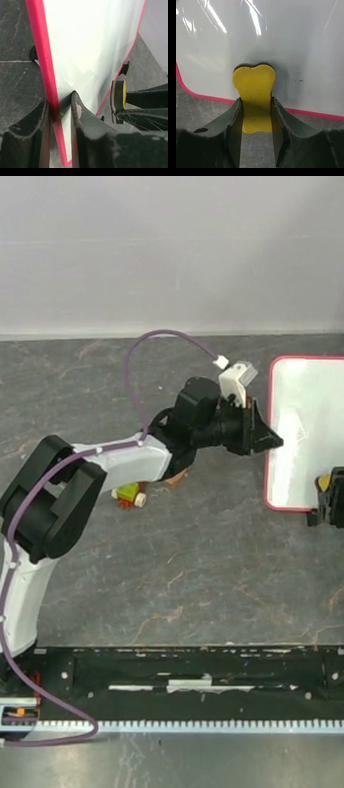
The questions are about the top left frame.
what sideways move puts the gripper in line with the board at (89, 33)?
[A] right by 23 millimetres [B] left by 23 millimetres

A

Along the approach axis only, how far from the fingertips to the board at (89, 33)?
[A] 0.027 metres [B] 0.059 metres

A

